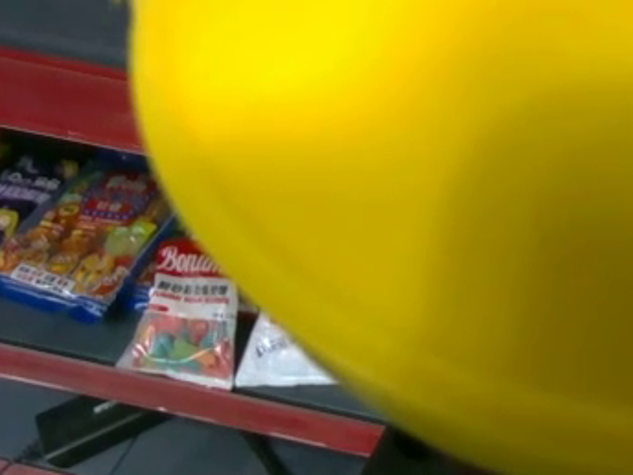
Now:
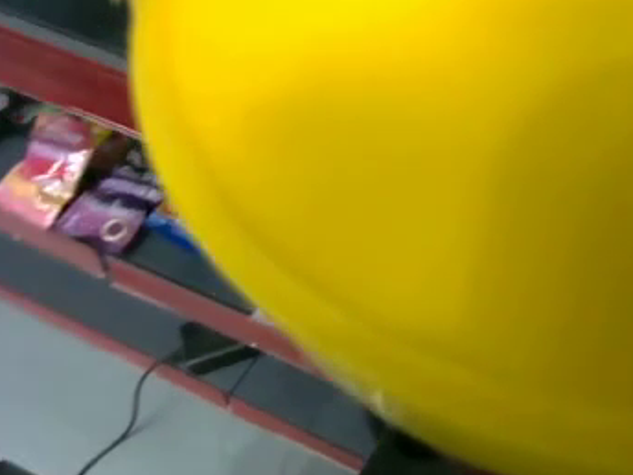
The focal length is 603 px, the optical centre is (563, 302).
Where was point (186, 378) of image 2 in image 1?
[48, 474]
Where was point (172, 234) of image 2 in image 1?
[13, 293]
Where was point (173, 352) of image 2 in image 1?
[29, 448]
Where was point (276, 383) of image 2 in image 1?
[166, 459]
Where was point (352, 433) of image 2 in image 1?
out of view
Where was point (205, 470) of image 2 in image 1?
out of view
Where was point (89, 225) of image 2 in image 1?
out of view
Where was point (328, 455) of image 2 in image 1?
out of view
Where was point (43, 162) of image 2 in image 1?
out of view
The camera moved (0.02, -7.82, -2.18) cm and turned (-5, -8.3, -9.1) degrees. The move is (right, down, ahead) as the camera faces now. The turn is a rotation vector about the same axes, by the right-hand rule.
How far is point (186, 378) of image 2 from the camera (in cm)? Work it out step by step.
Same point in image 1: (48, 474)
Lens distortion: small
Without the rotation = (48, 474) rotated by (5, 8.3, 9.1) degrees = (175, 337)
Disparity in y = 337 - 378 = -41 px
Pixels from centre = 337 - 302 = 35 px
Depth = (focal length * move down - pixels from centre * move ahead) / disparity = (603 * (-7.82) - 35 * (-2.18)) / (-41) = (-4715.46 - (-76.3)) / (-41) = -4639.16 / (-41) = 113.2 cm
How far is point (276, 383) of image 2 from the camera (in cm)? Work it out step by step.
Same point in image 1: (166, 459)
Lens distortion: small
Without the rotation = (166, 459) rotated by (5, 8.3, 9.1) degrees = (272, 342)
Disparity in y = 342 - 383 = -41 px
Pixels from centre = 342 - 302 = 40 px
Depth = (focal length * move down - pixels from centre * move ahead) / disparity = (603 * (-7.82) - 40 * (-2.18)) / (-41) = (-4715.46 - (-87.2)) / (-41) = -4628.26 / (-41) = 112.9 cm
